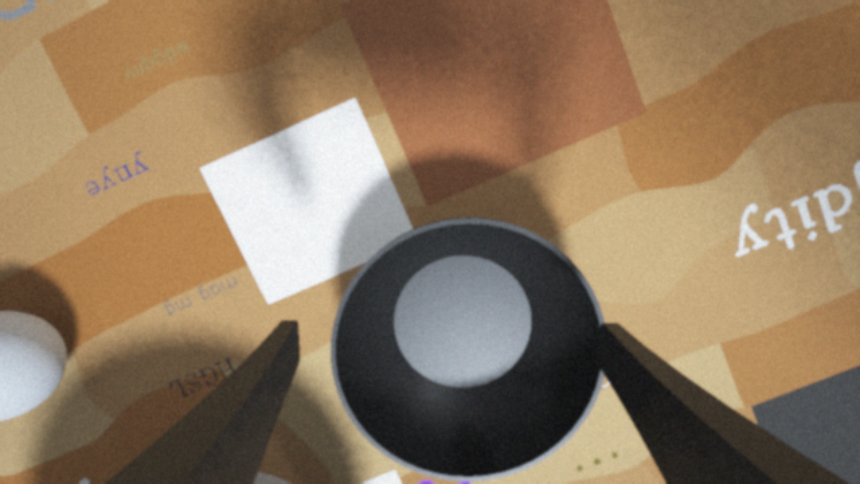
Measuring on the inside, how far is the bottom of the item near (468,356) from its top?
3.4 centimeters

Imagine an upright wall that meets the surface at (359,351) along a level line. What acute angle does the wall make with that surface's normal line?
62 degrees

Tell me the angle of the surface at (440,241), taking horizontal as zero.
53 degrees

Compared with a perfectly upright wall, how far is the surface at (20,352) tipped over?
25 degrees

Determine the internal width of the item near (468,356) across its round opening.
8.9 centimeters

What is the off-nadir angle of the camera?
9 degrees

